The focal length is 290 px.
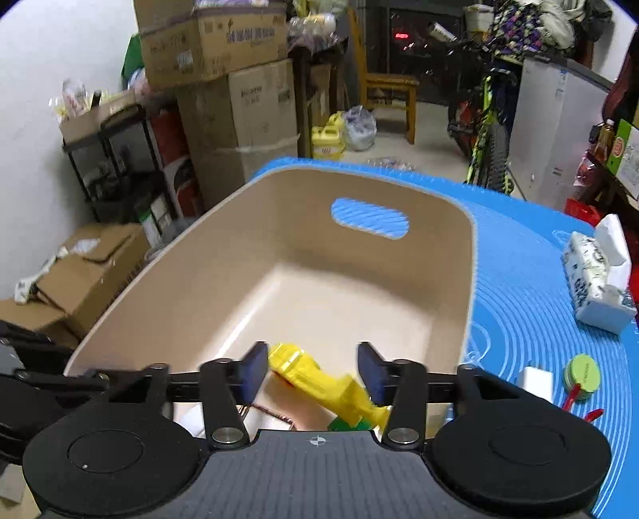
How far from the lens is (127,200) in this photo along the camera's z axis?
837 mm

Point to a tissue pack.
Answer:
[595,280]

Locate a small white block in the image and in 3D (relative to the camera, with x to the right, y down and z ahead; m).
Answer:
(535, 383), at (0.199, 0.093, 0.206)

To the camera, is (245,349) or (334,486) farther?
(245,349)

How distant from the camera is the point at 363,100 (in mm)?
1644

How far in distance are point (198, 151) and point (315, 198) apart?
2.832 feet

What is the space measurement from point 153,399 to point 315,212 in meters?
0.265

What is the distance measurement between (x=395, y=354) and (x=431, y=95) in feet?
10.471

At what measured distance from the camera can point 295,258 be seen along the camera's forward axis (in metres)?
0.344

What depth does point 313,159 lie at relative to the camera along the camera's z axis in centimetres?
143.2

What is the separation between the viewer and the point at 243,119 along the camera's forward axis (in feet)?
2.743

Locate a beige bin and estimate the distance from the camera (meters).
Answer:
[168, 304], 0.213 meters

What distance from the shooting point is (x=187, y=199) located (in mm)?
1092

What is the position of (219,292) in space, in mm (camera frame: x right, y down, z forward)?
(-90, 10, 267)

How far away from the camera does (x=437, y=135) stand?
1.918m

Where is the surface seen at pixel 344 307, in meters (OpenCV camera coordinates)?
(0.029, 0.027, 0.309)

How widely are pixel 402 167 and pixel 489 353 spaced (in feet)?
4.675

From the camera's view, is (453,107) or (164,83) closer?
(164,83)

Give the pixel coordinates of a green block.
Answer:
(343, 426)

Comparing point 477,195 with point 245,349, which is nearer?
point 245,349

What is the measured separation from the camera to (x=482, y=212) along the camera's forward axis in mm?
425

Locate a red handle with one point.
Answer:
[570, 398]
